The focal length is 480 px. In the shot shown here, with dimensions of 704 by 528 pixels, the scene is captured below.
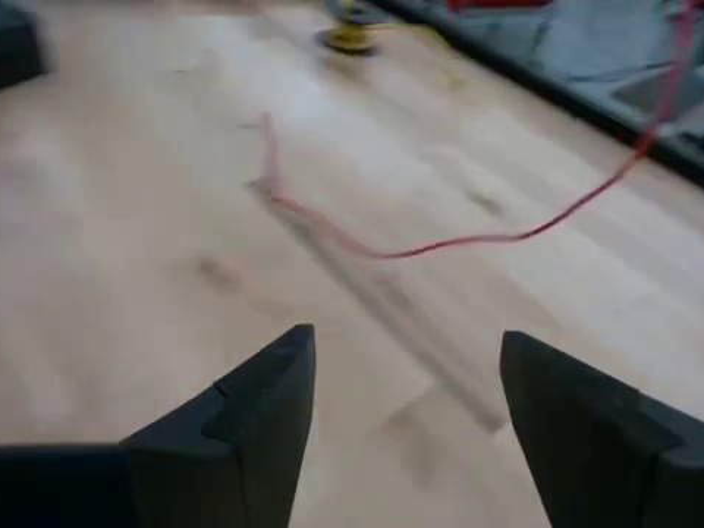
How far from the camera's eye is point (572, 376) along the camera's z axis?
0.080 m

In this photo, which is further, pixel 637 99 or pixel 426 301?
pixel 637 99

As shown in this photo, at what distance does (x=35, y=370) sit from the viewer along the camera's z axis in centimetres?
18.1

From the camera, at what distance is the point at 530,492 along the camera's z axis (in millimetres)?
178

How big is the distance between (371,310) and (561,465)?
0.514 ft

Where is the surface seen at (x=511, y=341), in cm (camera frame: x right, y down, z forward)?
(3.4, 1.7, 10.1)

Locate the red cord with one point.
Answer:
(484, 238)

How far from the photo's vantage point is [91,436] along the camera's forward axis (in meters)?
0.167

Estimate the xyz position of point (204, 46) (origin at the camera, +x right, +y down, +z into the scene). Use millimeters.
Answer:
(-131, -194, 427)

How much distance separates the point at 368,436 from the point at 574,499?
0.116 metres

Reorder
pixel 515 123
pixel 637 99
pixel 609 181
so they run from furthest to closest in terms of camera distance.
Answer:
pixel 637 99, pixel 515 123, pixel 609 181

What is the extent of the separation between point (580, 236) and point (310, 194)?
182mm

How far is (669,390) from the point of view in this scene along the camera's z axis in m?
0.228

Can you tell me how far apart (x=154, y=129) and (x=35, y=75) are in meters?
0.099

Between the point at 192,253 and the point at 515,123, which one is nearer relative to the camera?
the point at 192,253

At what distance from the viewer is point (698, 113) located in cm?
267.5

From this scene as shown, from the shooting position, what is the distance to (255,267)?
9.47 inches

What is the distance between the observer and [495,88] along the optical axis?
491 mm
